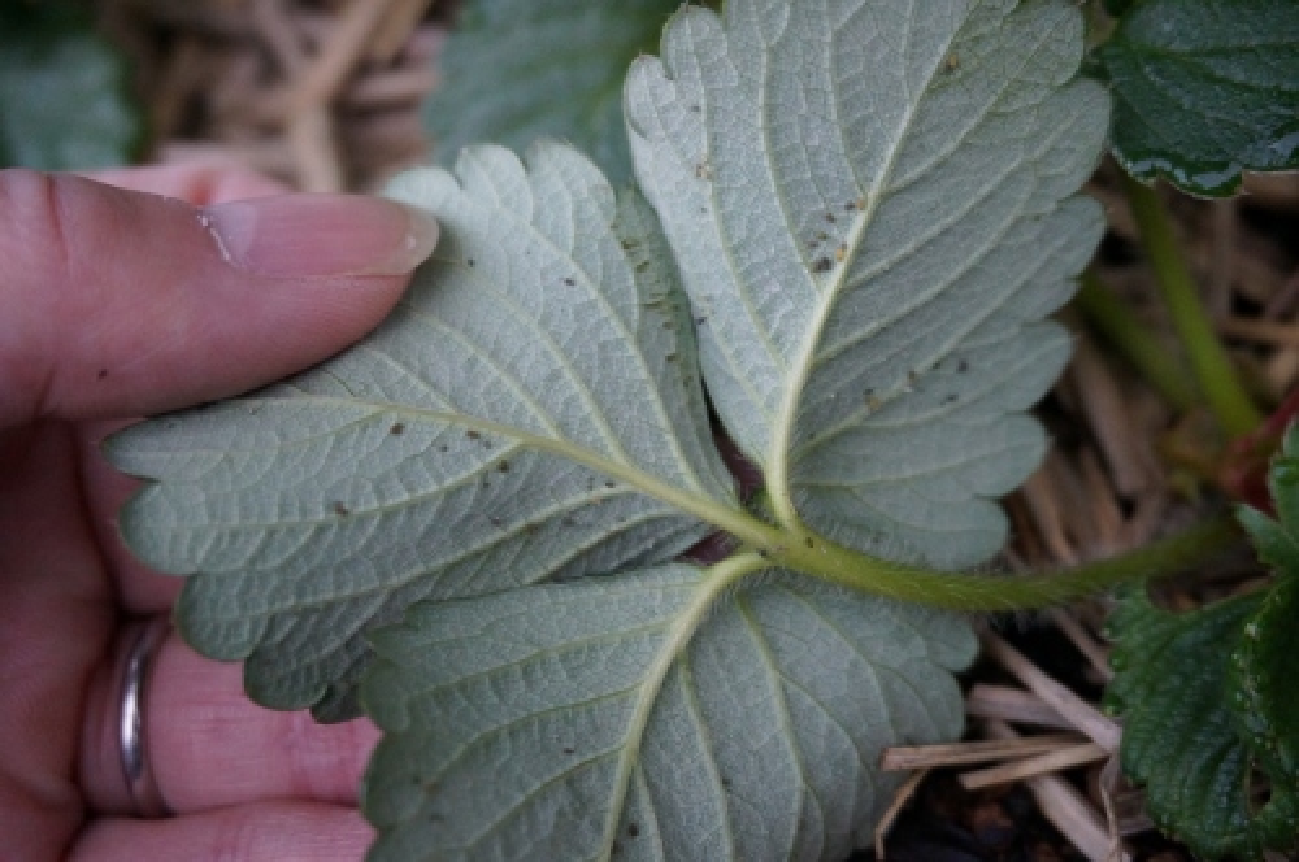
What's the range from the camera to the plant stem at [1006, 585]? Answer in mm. Somewhere near 172 mm.
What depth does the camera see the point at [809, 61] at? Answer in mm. The camera is 159 mm from the point at [809, 61].
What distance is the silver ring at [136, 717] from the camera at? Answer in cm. Roughly 18 cm.
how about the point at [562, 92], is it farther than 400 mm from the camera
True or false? False.
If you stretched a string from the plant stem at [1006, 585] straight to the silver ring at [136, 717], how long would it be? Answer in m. Straight line: 0.08 m.
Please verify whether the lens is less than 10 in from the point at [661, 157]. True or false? True.
